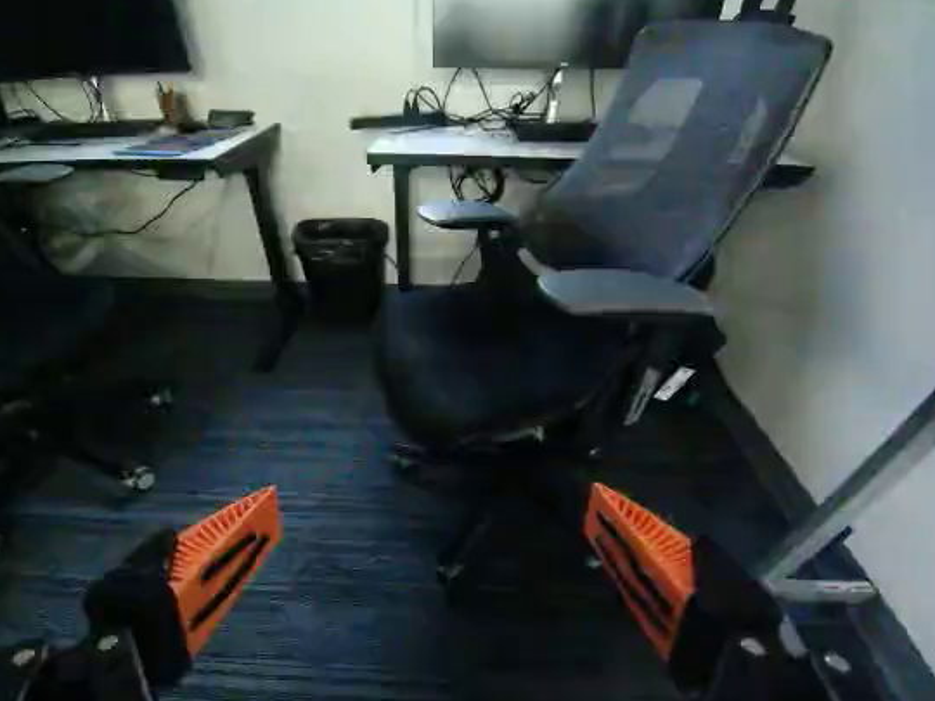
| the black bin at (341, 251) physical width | 32.4 cm |
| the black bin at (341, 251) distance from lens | 162.0 cm |
